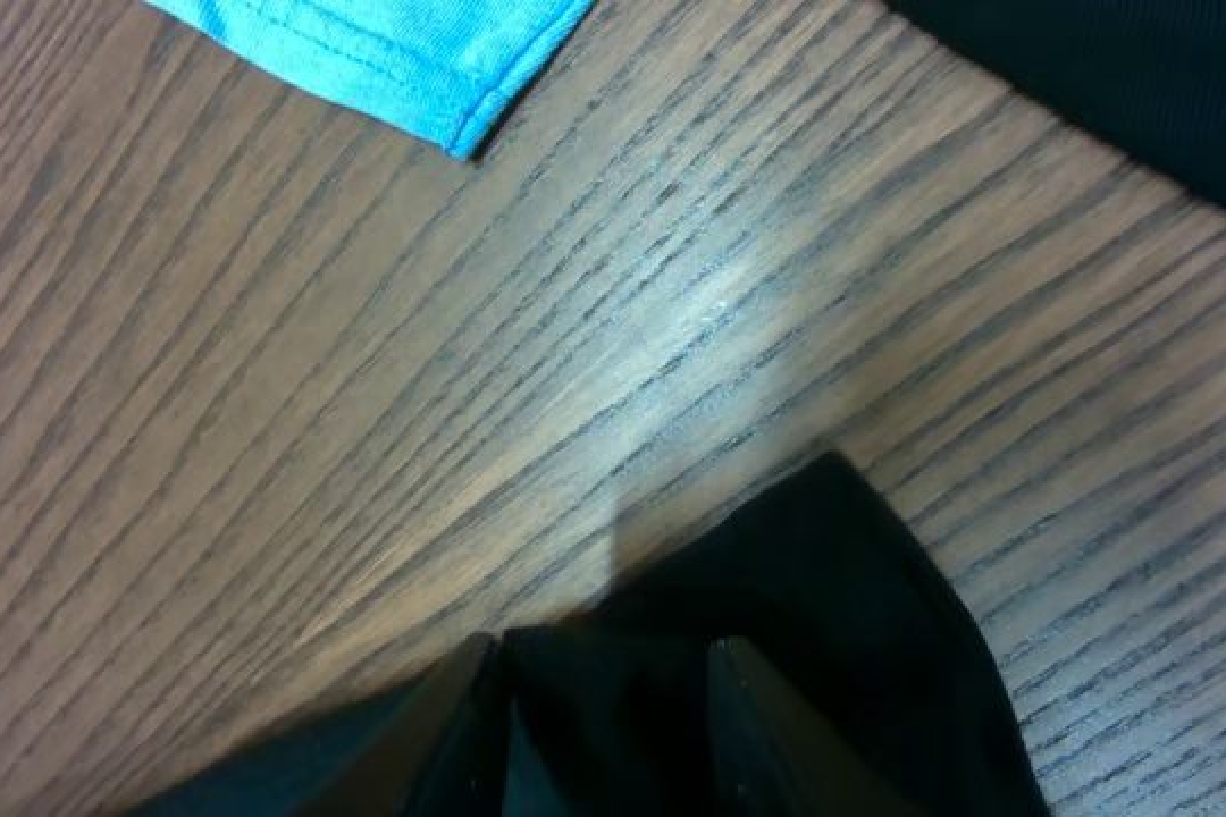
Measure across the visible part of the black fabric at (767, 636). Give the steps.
Physical size ≈ 8.4 cm
Endpoints: (505, 636), (979, 636)
Apparent size = 979 - 505 = 474 px
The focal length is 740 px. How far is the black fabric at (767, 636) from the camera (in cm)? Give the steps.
Distance = focal length × physical size / apparent size = 740 × 8.4 / 474 = 13.1 cm
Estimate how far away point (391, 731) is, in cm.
6.7
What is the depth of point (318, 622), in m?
0.15
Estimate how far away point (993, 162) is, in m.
0.12
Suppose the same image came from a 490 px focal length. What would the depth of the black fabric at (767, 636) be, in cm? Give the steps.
Distance = focal length × physical size / apparent size = 490 × 8.4 / 474 = 8.7 cm
